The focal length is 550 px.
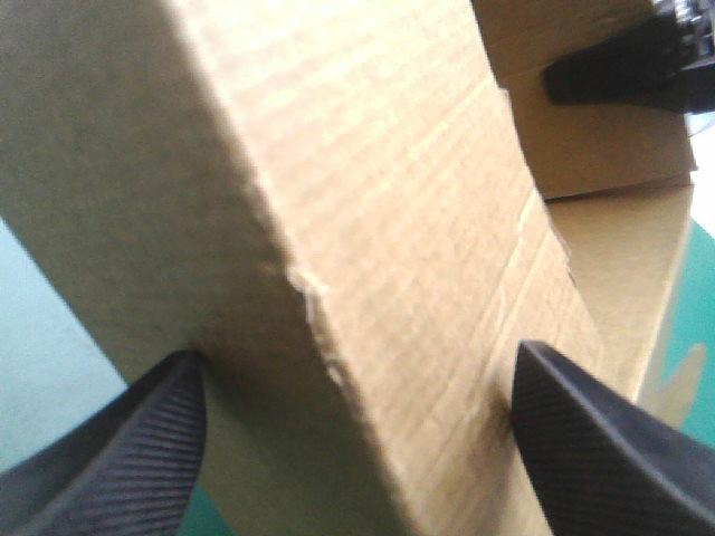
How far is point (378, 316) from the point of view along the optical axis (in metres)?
0.098

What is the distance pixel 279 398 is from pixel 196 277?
0.092ft

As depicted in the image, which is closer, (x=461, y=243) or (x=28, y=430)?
(x=461, y=243)

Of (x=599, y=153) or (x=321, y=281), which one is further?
(x=599, y=153)

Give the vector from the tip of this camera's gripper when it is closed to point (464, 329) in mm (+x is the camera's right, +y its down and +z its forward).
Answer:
(23, -12, 1)

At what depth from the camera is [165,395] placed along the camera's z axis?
0.319 ft

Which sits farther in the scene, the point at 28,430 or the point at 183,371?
the point at 28,430

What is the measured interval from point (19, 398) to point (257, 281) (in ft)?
1.060

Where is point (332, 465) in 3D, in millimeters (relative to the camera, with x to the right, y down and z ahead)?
(-4, 43, 106)

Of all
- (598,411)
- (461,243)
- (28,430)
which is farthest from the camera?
(28,430)

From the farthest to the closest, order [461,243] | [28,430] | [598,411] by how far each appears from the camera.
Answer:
[28,430], [461,243], [598,411]

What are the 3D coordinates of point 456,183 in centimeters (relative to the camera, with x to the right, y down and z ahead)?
(2.5, -1.4, 13.3)

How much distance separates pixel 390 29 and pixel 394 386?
3.02 inches

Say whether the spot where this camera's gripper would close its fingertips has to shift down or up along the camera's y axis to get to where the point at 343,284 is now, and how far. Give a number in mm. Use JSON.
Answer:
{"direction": "up", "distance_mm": 24}

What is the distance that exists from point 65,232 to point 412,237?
3.19 inches

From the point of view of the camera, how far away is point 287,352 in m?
0.096

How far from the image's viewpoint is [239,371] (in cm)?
11.1

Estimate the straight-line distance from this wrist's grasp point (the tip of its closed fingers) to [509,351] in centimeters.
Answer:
4.1

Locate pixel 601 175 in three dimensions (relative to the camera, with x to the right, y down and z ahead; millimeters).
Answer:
(156, -41, 349)

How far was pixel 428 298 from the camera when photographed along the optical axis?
11.3 centimetres

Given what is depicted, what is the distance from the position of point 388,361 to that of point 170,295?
0.047 metres

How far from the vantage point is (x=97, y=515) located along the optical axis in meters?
0.073

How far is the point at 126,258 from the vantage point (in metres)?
0.117

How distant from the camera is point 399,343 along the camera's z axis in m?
0.102

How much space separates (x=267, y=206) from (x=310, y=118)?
20 mm

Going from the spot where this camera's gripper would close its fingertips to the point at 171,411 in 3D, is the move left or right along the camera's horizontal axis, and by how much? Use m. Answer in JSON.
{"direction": "left", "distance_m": 0.034}

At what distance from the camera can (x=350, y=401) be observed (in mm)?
92
